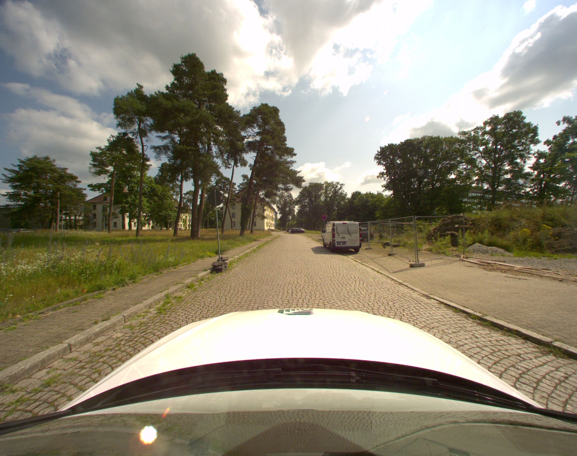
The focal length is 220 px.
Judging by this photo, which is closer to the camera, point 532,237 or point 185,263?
point 185,263

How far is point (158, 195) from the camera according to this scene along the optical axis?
57451 millimetres

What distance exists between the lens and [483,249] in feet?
37.0

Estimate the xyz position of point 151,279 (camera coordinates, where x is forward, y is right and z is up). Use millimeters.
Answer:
(6074, -3963, -1470)

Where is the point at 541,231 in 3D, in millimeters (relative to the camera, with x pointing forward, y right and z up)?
(12116, 13956, -291)

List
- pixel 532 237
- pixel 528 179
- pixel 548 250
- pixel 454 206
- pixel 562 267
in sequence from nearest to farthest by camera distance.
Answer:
pixel 562 267, pixel 548 250, pixel 532 237, pixel 528 179, pixel 454 206

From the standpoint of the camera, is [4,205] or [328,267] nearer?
[328,267]

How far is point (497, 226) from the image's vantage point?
14.0m

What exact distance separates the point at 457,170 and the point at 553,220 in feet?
193

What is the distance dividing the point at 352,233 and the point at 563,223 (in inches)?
501

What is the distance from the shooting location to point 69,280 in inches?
186

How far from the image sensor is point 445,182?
184 ft

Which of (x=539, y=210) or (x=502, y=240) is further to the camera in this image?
(x=539, y=210)

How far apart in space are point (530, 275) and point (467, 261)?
9.30 feet

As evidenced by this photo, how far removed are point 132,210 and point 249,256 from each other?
50.0 meters

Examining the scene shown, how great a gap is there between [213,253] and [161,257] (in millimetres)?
4332

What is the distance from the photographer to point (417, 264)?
8.41 meters

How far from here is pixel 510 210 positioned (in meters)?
14.7

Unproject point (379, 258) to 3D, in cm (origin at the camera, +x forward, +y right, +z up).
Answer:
(1024, 412, -147)

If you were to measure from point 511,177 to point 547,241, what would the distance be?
145ft

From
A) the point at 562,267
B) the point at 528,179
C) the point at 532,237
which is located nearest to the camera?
the point at 562,267

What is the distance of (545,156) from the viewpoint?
153ft

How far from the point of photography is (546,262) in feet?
26.7
